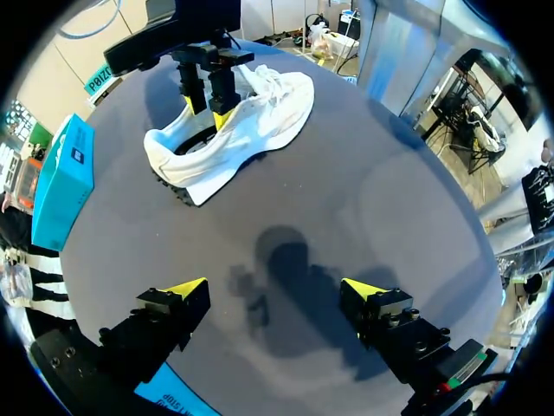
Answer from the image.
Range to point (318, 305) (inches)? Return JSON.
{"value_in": 8.2}
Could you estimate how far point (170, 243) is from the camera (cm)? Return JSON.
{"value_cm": 24.5}
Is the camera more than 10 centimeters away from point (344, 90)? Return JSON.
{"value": true}
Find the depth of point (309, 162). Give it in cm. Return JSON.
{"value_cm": 26.4}
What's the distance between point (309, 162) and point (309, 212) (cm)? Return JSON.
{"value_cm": 7.8}
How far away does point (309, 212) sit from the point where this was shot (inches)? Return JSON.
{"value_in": 9.6}
